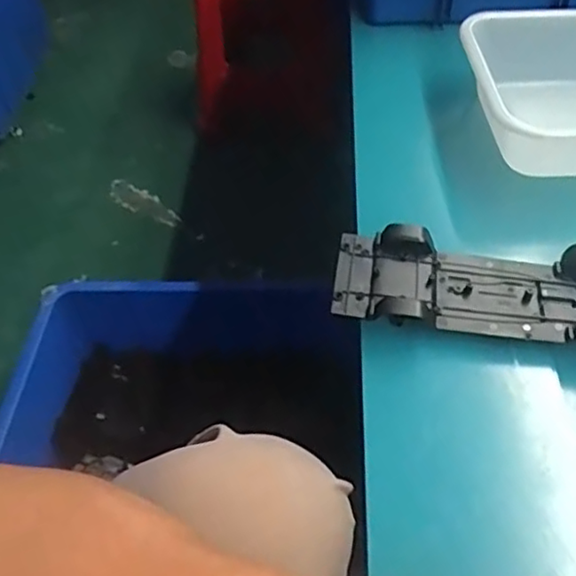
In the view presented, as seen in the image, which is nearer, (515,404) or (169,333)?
(515,404)

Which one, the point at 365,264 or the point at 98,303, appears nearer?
the point at 365,264

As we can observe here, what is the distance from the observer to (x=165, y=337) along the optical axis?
1.04 metres

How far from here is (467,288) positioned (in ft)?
1.35

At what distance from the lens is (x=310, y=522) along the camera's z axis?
319 millimetres

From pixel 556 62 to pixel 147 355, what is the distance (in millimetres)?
761

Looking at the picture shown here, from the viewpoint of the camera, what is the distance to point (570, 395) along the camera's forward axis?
0.38 meters

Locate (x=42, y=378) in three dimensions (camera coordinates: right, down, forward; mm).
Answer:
(-394, 144, 1071)

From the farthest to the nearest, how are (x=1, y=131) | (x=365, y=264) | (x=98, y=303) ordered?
1. (x=1, y=131)
2. (x=98, y=303)
3. (x=365, y=264)

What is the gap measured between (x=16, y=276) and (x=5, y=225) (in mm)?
124

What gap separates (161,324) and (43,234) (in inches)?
23.15

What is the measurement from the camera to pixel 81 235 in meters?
1.45

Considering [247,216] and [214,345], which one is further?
[247,216]

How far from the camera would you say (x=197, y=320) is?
103.2 cm

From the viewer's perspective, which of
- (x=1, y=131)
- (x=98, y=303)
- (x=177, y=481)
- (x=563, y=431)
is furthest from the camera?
(x=1, y=131)

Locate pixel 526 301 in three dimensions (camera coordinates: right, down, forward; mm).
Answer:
(157, 9, 405)

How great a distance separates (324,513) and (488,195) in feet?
1.17

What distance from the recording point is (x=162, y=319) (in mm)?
1023

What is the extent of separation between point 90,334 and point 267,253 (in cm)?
46.7

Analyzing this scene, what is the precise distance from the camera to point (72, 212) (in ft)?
4.83

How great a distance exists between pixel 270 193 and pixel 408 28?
2.295ft

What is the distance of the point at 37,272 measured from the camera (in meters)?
1.47

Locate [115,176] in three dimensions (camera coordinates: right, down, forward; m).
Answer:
(-0.423, -0.279, 1.607)
